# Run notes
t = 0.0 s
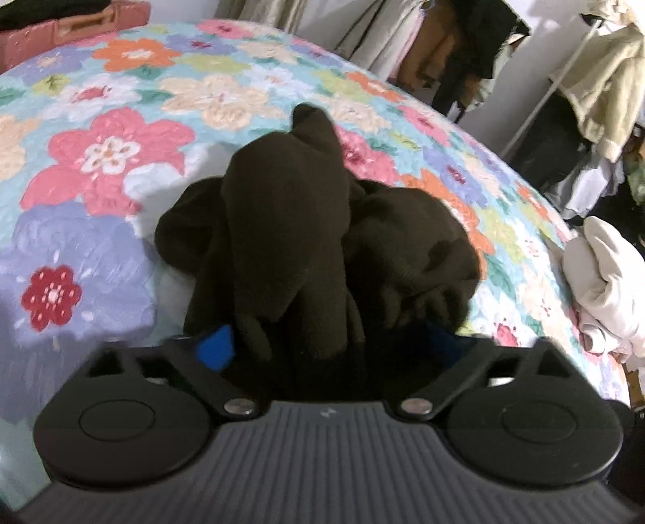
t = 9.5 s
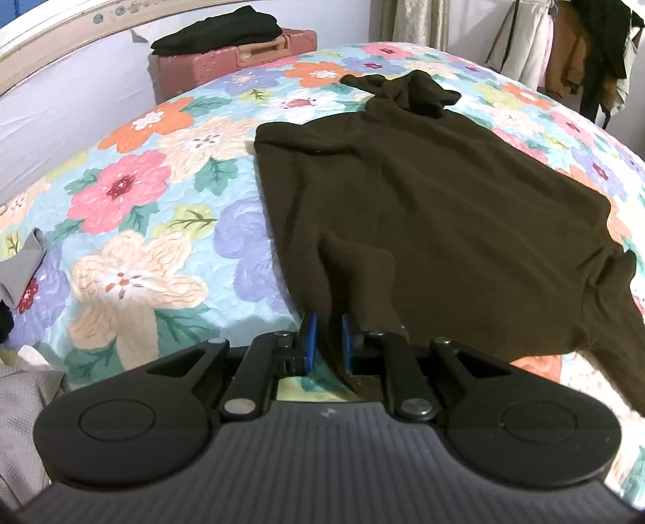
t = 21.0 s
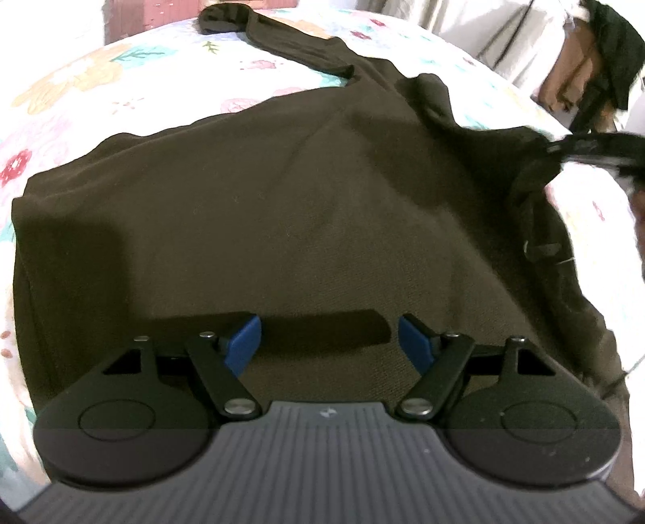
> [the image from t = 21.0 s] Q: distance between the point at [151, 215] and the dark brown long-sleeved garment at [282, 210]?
About 0.08 metres.
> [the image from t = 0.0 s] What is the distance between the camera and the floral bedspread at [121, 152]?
About 0.22 metres.
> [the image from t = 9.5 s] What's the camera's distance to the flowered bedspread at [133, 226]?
About 0.29 metres.
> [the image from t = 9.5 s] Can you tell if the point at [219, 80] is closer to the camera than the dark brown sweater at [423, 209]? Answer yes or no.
No.
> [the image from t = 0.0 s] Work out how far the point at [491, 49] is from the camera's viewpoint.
About 0.83 metres.
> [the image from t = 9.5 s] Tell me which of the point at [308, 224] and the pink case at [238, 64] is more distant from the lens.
The pink case at [238, 64].
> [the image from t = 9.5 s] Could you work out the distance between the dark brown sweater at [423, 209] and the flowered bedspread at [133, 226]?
About 0.31 metres.
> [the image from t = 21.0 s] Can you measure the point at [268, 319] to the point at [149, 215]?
About 0.09 metres.
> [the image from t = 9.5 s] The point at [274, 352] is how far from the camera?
About 0.09 metres.
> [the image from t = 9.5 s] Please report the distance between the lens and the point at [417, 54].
About 0.74 metres.
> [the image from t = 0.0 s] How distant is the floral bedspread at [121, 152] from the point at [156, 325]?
About 0.17 metres.
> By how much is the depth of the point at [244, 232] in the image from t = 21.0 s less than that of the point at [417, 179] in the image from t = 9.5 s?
0.15 metres.
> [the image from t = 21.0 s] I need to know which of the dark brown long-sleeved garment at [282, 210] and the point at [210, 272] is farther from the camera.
The dark brown long-sleeved garment at [282, 210].
